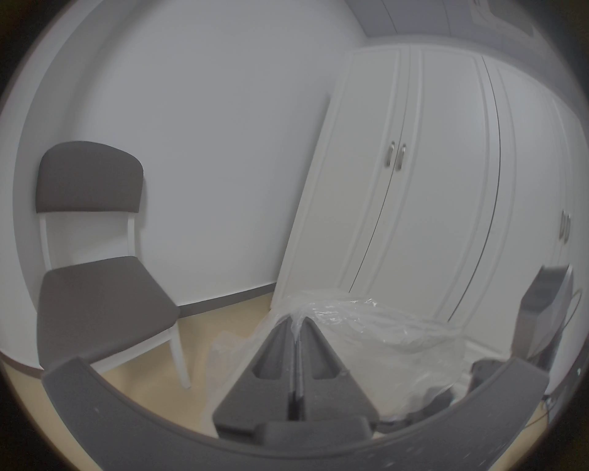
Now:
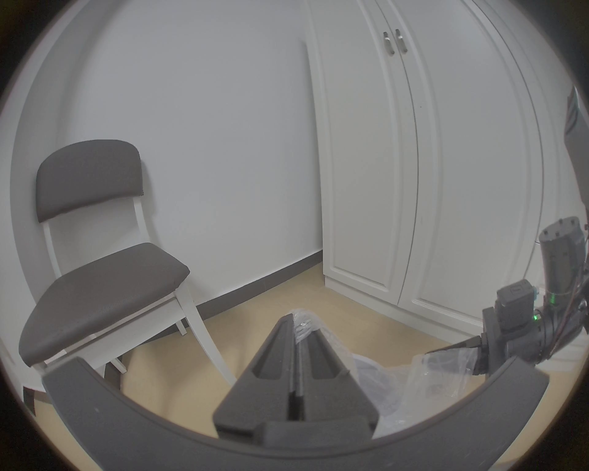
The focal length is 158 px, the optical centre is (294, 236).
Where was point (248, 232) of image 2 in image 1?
[217, 259]
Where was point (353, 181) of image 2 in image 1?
[312, 250]
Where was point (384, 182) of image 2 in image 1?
[333, 262]
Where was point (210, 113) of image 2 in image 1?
[216, 150]
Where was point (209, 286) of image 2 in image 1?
[172, 296]
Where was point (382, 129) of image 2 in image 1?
[347, 224]
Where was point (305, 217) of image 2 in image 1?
[268, 254]
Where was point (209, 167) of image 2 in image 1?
[200, 199]
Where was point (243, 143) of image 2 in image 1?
[236, 184]
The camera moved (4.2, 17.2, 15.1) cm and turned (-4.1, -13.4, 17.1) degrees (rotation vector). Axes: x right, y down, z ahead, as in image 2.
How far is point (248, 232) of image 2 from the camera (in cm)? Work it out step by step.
Same point in image 1: (217, 259)
Lens distortion: too large to triangulate
Depth by eye ≈ 72.8 cm
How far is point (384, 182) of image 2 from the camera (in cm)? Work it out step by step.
Same point in image 1: (333, 262)
Lens distortion: too large to triangulate
Depth by eye ≈ 47.3 cm
